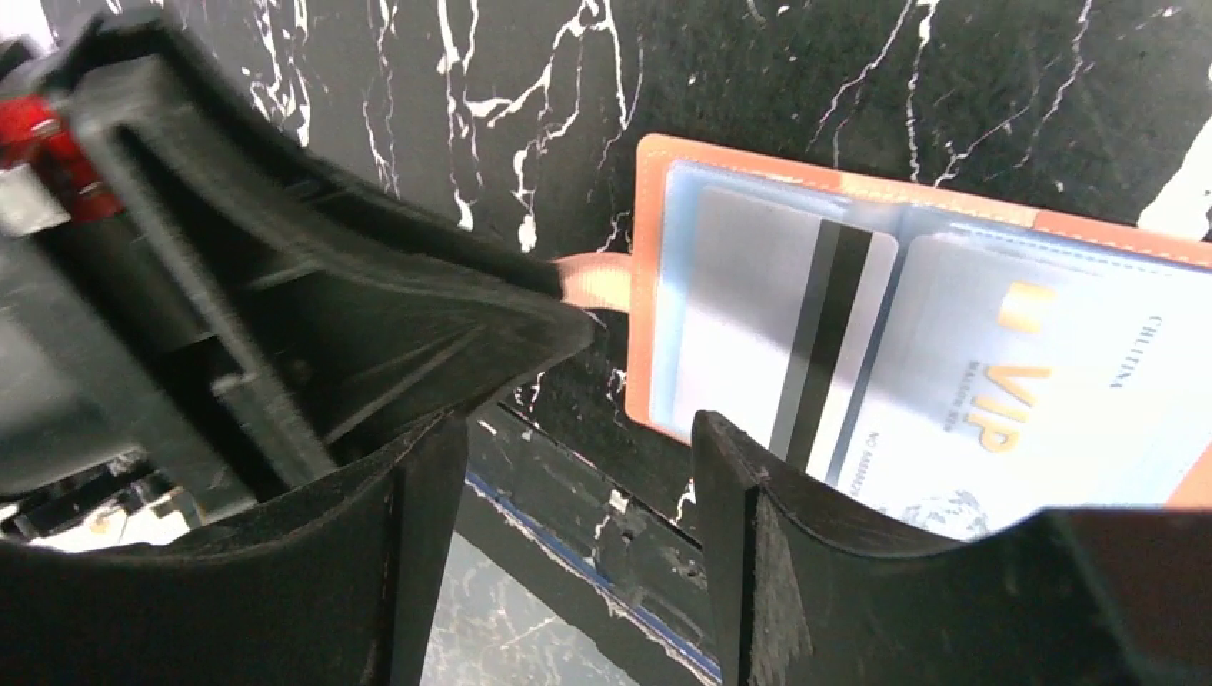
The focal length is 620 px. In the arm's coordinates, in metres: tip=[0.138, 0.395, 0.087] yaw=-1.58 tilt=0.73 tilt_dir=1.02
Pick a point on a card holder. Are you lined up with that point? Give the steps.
Card holder: at (941, 339)
Going straight down, the gripper lands at: (703, 323)
Error right in the picture ≈ 0.066 m
Error up in the picture ≈ 0.018 m, ignoring height (the point only appears below the landing spot because of the viewpoint)
Picture right, in the arm's axes = (cos(yaw), sin(yaw)) = (cos(-1.58), sin(-1.58)) = (-0.009, -1.000)
Picture up, in the arm's axes = (-sin(yaw), cos(yaw)) = (1.000, -0.009)
Move = error right × picture right + error up × picture up = 0.066 × (-0.009, -1.000) + 0.018 × (1.000, -0.009) = (0.017, -0.066) m
Goal = tip + move = (0.138, 0.395) + (0.017, -0.066) = (0.155, 0.329) m
Length of the move = √(0.017² + (-0.066)²) = 0.068 m
Lined up (within 0.02 m)? 0.068 ≥ 0.02, so no
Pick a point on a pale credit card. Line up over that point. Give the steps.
Pale credit card: at (1041, 370)
Going straight down, the gripper lands at: (703, 323)
Error right in the picture ≈ 0.087 m
Error up in the picture ≈ 0.017 m, ignoring height (the point only appears below the landing spot because of the viewpoint)
Picture right, in the arm's axes = (cos(yaw), sin(yaw)) = (cos(-1.58), sin(-1.58)) = (-0.009, -1.000)
Picture up, in the arm's axes = (-sin(yaw), cos(yaw)) = (1.000, -0.009)
Move = error right × picture right + error up × picture up = 0.087 × (-0.009, -1.000) + 0.017 × (1.000, -0.009) = (0.016, -0.087) m
Goal = tip + move = (0.138, 0.395) + (0.016, -0.087) = (0.154, 0.308) m
Length of the move = √(0.016² + (-0.087)²) = 0.088 m
Lined up already (within 0.02 m)? 0.088 ≥ 0.02, so no
